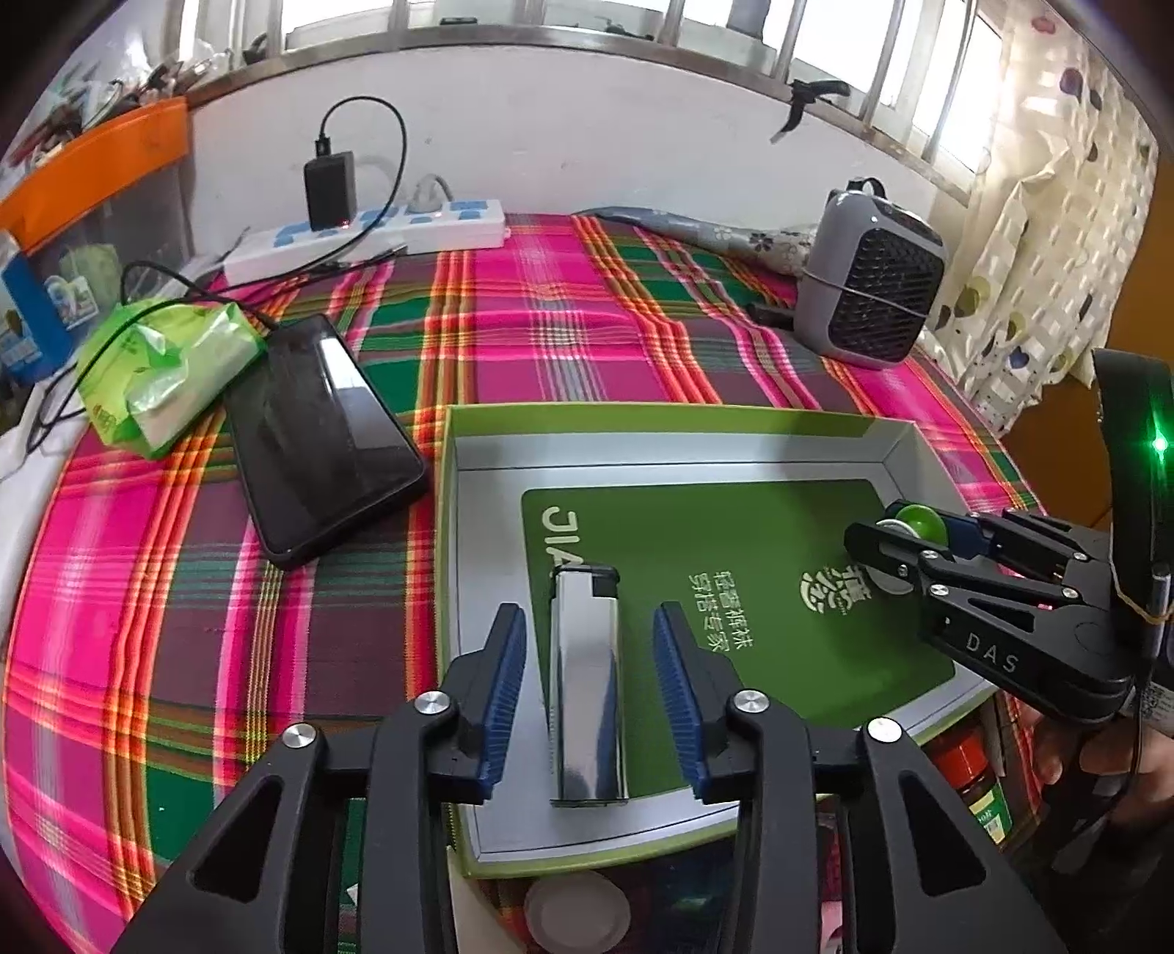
From the image, the width of the silver lighter is estimated at 2 cm.
The picture puts the silver lighter at a depth of 14 cm.
Measured point to point, the silver lighter at (585, 594) and the black phone at (328, 461) are 12 cm apart.
